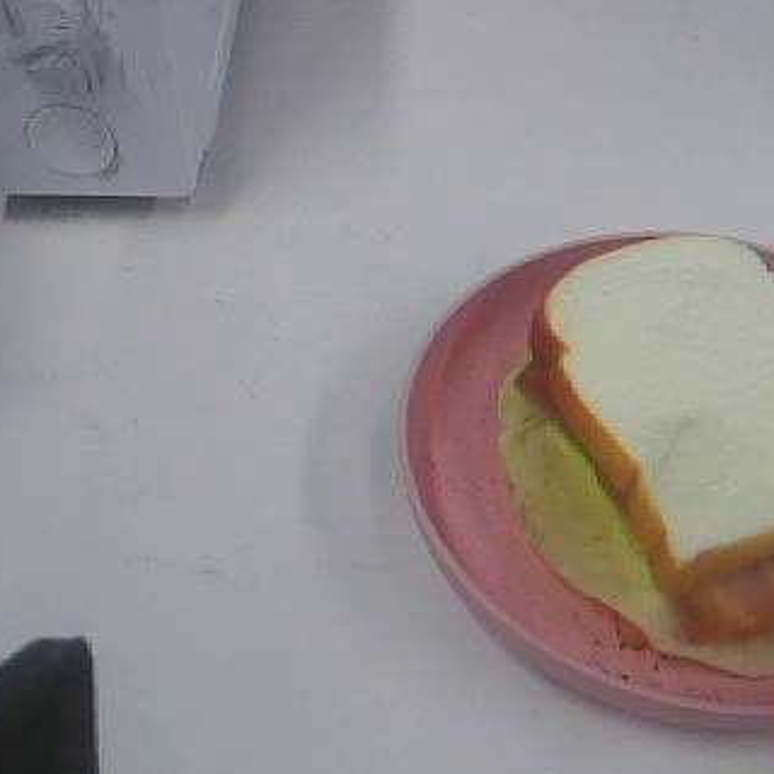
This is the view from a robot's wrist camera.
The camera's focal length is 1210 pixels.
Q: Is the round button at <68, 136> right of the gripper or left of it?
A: left
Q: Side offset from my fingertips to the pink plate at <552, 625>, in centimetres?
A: right 3.9 centimetres
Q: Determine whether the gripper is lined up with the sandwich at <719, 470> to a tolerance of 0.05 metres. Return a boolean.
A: false
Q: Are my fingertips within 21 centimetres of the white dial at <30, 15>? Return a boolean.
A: false
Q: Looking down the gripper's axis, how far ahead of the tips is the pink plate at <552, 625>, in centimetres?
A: ~24.3 centimetres
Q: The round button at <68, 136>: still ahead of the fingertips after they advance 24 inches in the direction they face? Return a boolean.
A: false
